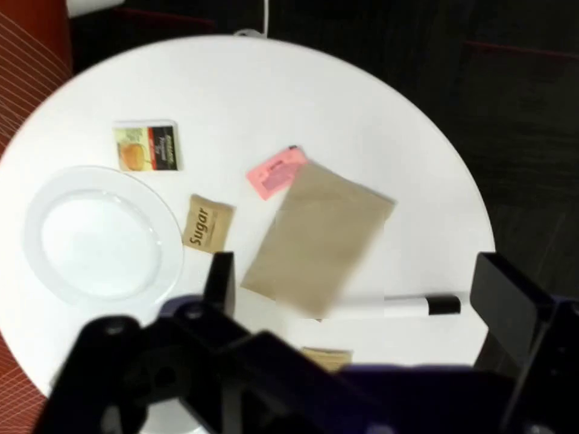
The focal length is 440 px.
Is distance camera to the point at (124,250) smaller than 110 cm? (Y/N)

Y

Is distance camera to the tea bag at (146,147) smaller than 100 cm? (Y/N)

Y

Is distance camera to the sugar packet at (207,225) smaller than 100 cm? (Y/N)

Y

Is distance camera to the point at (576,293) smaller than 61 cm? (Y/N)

N

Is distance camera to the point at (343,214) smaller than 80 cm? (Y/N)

Y

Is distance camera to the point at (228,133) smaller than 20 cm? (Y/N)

N

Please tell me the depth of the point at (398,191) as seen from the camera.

That's 46.3 cm.

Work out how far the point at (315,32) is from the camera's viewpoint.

The point at (315,32) sits about 115.8 cm away.

